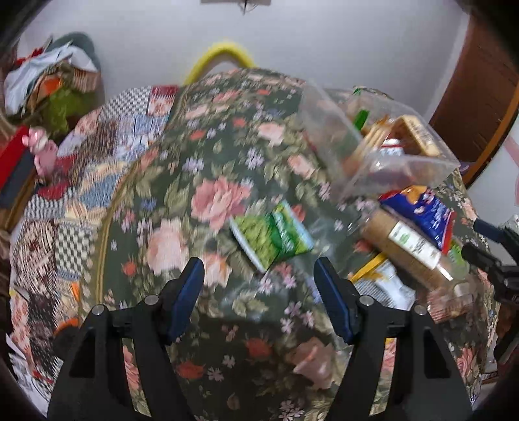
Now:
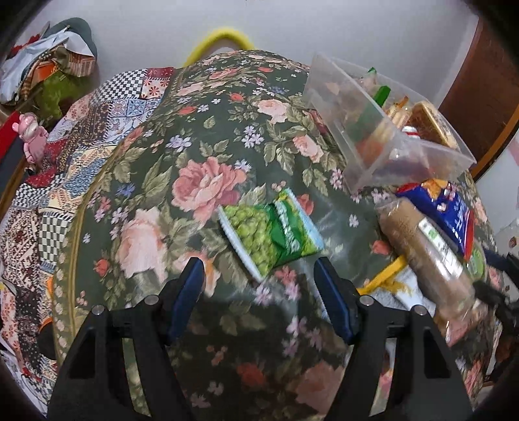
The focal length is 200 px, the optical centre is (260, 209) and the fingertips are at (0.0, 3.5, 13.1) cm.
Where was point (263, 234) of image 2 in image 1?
[264, 237]
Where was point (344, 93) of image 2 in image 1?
[329, 118]
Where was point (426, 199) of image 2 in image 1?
[405, 204]
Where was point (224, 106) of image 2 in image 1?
[229, 132]
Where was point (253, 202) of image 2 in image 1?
[256, 213]
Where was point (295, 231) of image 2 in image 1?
[289, 235]
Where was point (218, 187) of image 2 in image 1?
[228, 201]
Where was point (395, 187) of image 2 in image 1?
[378, 195]
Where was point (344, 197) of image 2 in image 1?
[330, 207]
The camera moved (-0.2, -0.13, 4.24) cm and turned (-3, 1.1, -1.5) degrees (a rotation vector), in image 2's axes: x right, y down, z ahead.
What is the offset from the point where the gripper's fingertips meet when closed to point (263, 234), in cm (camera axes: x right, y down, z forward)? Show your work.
Same point in image 1: (264, 237)
Lens distortion: small
Without the rotation = (264, 237) rotated by (3, -1.1, 1.5) degrees = (260, 226)
Parallax in y = 226 - 234 = -8 px, too small to triangulate
Depth ~ 13.2 cm
Right of the camera = (x - centre x) * depth / focal length = (263 - 260) * 13.2 / 200 = 0.2 cm
Down from the camera = (y - centre y) * depth / focal length = (234 - 209) * 13.2 / 200 = 1.6 cm
Offset = (right, down, depth) - fingertips = (0.2, 1.6, 13.2) - (0.0, 3.5, 13.1) = (0.2, -1.9, 0.1) cm
Is that point where the fingertips would close? maybe
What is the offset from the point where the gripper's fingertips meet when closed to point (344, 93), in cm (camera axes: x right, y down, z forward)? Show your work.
Same point in image 1: (329, 118)
Lens distortion: too large to triangulate
Depth ~ 15.7 cm
Right of the camera ~ 8.2 cm
Down from the camera ~ -11.2 cm
Offset = (right, down, depth) - fingertips = (8.2, -11.2, 15.7) - (0.0, 3.5, 13.1) = (8.2, -14.7, 2.6) cm
Is that point where the fingertips would close? no
